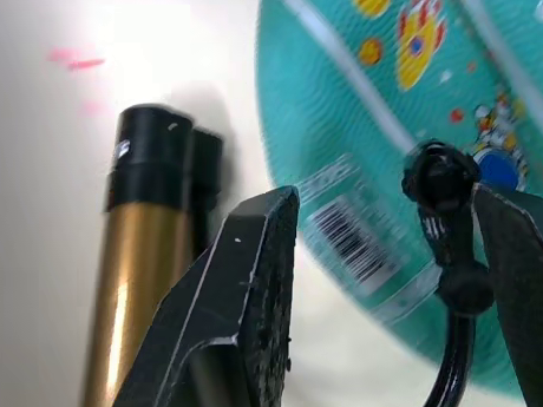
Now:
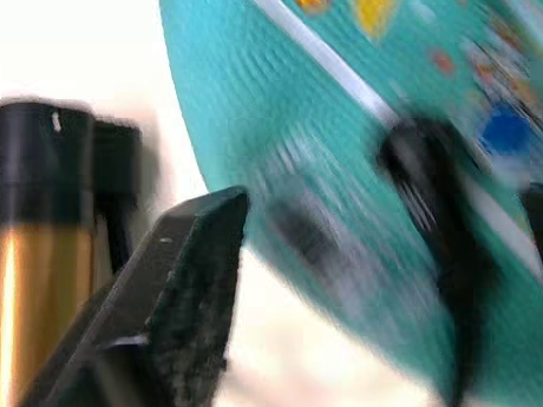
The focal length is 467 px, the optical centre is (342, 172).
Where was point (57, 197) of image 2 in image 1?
[169, 182]
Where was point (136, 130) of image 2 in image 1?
[221, 141]
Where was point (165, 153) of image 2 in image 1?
[240, 161]
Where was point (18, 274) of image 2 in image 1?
[135, 239]
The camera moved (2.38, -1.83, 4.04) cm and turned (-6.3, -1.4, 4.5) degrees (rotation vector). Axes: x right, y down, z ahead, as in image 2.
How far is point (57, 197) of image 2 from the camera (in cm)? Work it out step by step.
Match in image 1: (169, 182)
Lens distortion: small
Without the rotation = (169, 182) rotated by (6.3, 1.4, -4.5) degrees = (181, 144)
Parallax in x = 181 − 57 = 124 px
Pixels from centre = 181 − 342 = -161 px
Depth = (focal length × move right − pixels from centre × move ahead) ÷ parallax = (467 × 2.38 − (-161) × 4.04) ÷ 124 = (1111.46 − (-650.44)) ÷ 124 = 1761.9 ÷ 124 = 14.2 cm
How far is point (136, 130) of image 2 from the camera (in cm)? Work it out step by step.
Match in image 1: (221, 141)
Lens distortion: small
Without the rotation = (221, 141) rotated by (6.3, 1.4, -4.5) degrees = (228, 99)
Parallax in x = 228 − 136 = 92 px
Pixels from centre = 228 − 342 = -114 px
Depth = (focal length × move right − pixels from centre × move ahead) ÷ parallax = (467 × 2.38 − (-114) × 4.04) ÷ 92 = (1111.46 − (-460.56)) ÷ 92 = 1572.02 ÷ 92 = 17.1 cm
